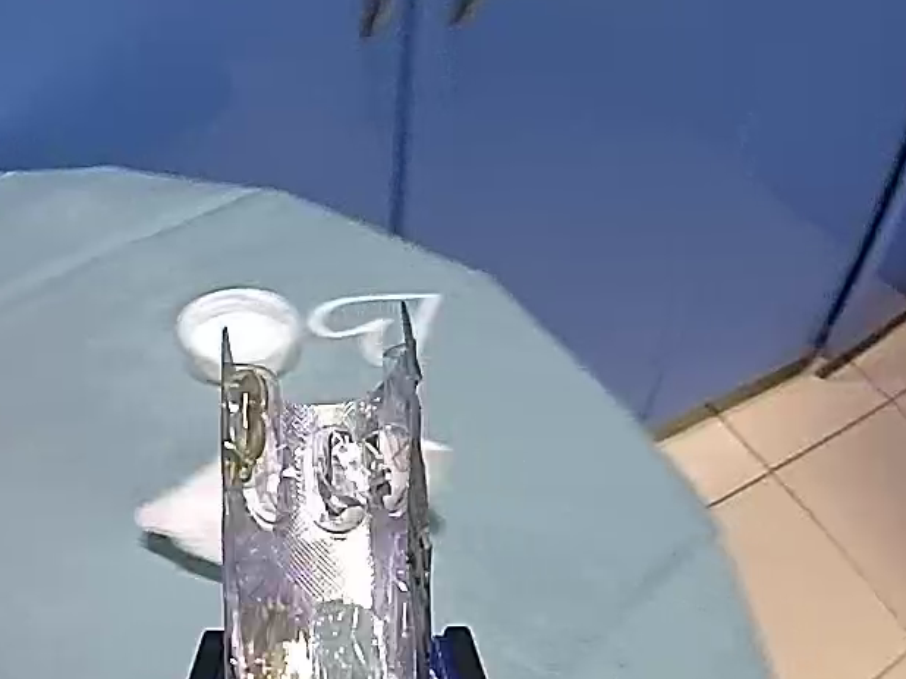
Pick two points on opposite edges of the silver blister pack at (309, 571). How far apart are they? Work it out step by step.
Physical size ~ 2.8 cm
Opposite edges: (223, 573), (428, 569)
Size in pixels = sqrt((428 - 223)**2 + (573 - 569)**2) = 205 px
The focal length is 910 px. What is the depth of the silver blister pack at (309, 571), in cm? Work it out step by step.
Distance = focal length * physical size / size in pixels = 910 * 2.8 / 205 = 12.4 cm
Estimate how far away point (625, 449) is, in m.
0.293
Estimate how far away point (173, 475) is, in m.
0.280
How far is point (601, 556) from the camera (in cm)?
26.2
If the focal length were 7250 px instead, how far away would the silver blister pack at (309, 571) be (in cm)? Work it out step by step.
Distance = focal length * physical size / size in pixels = 7250 * 2.8 / 205 = 99.0 cm
